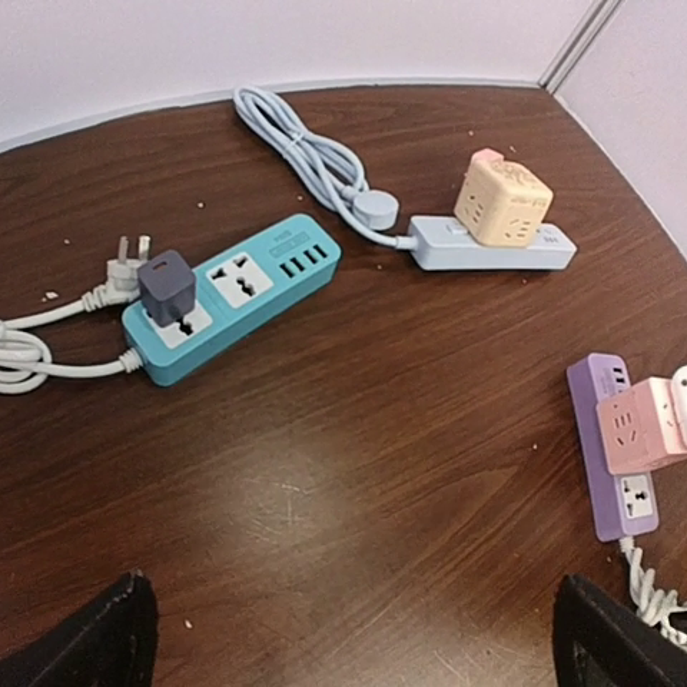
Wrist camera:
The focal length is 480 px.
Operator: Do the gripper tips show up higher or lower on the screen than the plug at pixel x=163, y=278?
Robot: Lower.
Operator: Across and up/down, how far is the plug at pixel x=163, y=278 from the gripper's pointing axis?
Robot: 10.9 cm left, 2.2 cm up.
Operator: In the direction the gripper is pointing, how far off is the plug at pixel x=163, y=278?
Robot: Around 18.9 cm.
